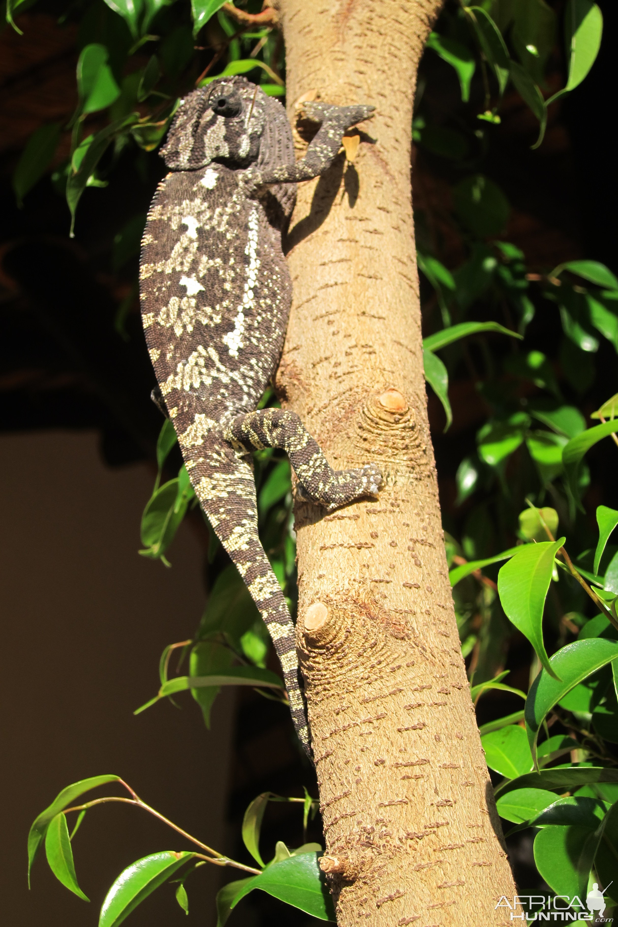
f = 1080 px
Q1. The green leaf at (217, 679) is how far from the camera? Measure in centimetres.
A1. 36.1 cm

